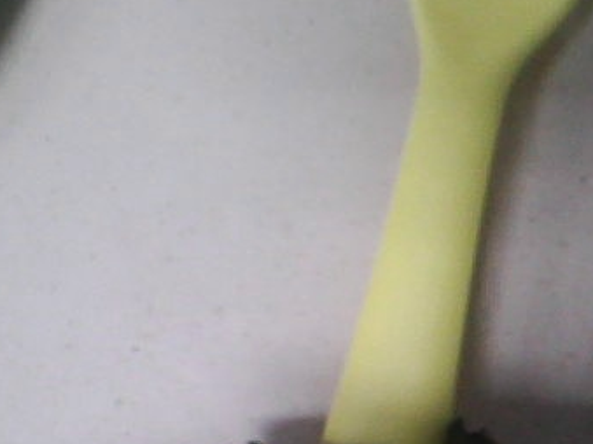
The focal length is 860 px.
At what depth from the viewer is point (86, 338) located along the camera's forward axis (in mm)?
137

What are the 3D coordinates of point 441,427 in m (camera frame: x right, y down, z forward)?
(0.020, 0.028, 0.116)

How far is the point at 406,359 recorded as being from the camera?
0.12 meters

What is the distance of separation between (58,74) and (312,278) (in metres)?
0.05

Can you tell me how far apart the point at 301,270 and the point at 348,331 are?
1.2cm

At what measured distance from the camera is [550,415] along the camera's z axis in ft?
0.40

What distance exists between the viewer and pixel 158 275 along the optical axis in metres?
0.14

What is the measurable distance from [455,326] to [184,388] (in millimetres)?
44

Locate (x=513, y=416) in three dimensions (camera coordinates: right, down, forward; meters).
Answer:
(0.032, 0.028, 0.123)

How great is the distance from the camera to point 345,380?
12.4cm

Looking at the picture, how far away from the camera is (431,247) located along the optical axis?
0.12 meters

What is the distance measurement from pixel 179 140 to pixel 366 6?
0.116ft

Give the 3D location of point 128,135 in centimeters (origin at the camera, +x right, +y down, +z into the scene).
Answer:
(-2.6, -1.3, 13.8)

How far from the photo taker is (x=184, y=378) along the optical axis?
5.27 inches

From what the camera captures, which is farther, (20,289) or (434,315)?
(20,289)

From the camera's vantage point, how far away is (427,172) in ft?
0.41

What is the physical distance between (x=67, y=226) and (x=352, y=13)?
56 mm

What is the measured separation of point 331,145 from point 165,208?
0.03 m

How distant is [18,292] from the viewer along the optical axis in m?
0.14
